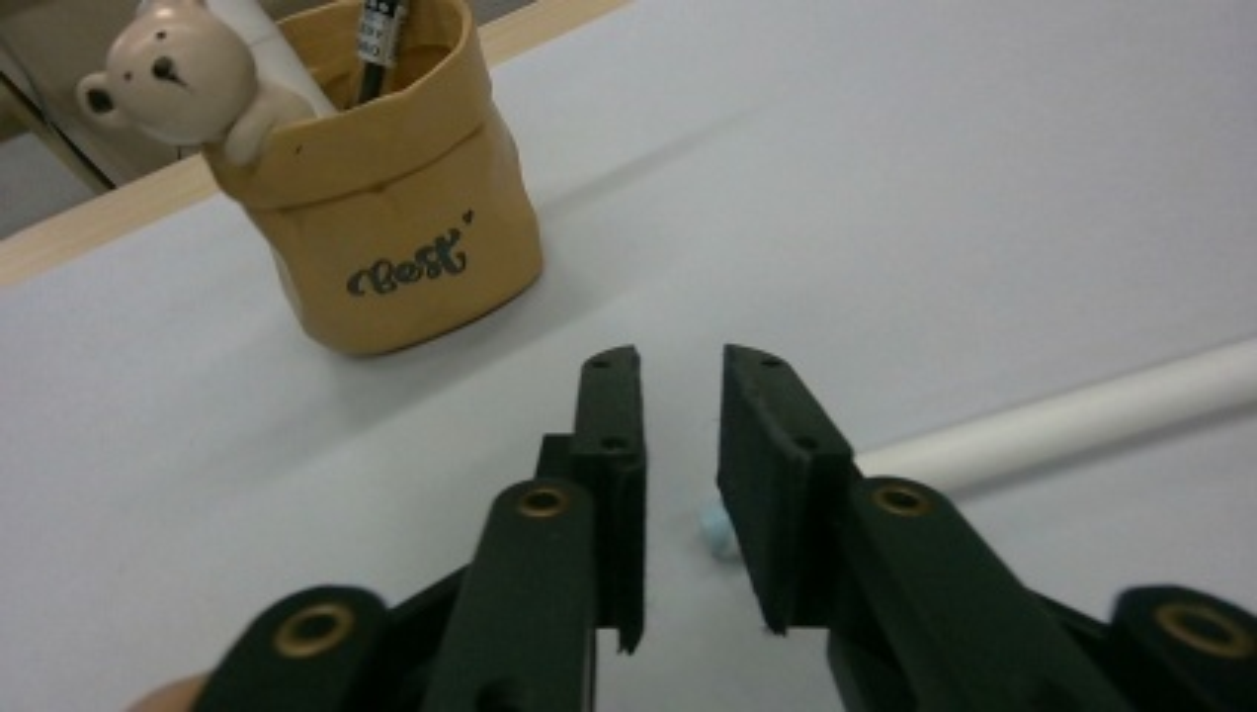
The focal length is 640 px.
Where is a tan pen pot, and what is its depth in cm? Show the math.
Position in the image: (380, 197)
Opposite edges: (276, 259), (504, 126)
Size in the image = √((504 − 276)² + (259 − 126)²) = 264 px
True size ≈ 7.0 cm
Distance from the camera = focal length × true size / size in the image = 640 × 7.0 / 264 = 17.0 cm
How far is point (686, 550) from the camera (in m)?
0.146
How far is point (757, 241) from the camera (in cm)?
20.4
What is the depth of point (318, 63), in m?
0.186
